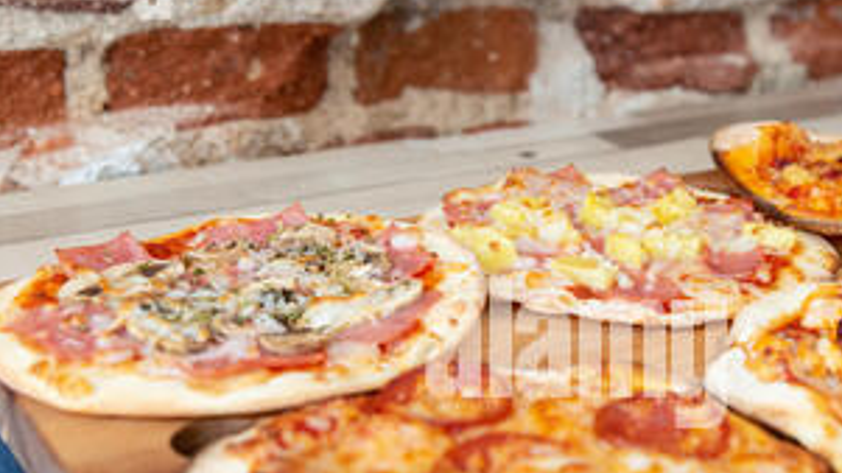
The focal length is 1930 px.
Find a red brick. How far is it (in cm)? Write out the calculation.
Location: (222, 68)
Edges: (107, 74), (325, 65)
Apparent span = √((325 − 107)² + (74 − 65)²) = 218 px
Physical span ≈ 18.0 cm
Distance = focal length × physical span ÷ apparent span = 1930 × 18.0 ÷ 218 = 159.4 cm
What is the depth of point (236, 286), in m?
1.205
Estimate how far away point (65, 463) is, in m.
1.041
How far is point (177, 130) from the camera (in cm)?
159.4
